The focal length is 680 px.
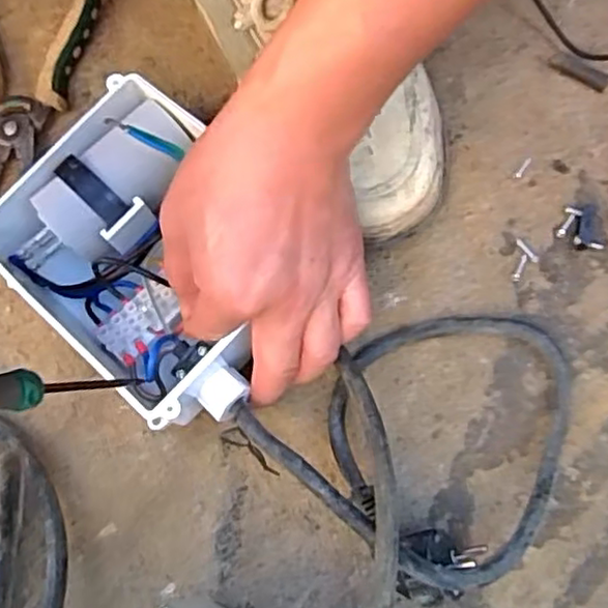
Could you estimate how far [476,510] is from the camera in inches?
13.84

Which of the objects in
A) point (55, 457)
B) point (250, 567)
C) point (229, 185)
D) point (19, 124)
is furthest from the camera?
point (19, 124)

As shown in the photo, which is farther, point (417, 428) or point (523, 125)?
point (523, 125)

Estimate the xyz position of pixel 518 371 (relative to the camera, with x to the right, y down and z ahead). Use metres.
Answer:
(0.119, 0.038, 0.375)

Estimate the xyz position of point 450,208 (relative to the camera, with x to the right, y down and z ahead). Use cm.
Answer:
(8.8, -5.6, 41.4)

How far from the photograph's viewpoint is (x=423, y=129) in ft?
1.257

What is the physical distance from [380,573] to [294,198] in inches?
6.54

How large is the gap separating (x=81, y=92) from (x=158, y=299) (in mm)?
177

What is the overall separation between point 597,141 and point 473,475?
0.714 ft

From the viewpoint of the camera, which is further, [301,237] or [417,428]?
[417,428]

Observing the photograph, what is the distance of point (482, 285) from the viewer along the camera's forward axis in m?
0.392

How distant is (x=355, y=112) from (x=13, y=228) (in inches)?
8.61

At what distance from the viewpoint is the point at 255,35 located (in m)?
0.363

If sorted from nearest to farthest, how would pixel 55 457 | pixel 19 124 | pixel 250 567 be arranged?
pixel 250 567
pixel 55 457
pixel 19 124

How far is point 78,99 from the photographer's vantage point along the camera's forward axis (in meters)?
0.470

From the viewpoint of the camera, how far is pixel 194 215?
30.2 centimetres

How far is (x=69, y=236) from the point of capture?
1.289 feet

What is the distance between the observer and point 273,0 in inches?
13.98

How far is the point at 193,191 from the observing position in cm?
30.2

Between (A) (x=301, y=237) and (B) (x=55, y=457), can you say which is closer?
(A) (x=301, y=237)

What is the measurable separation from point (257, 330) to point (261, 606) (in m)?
0.147

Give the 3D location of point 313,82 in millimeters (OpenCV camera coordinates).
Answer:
(4, -85, 275)
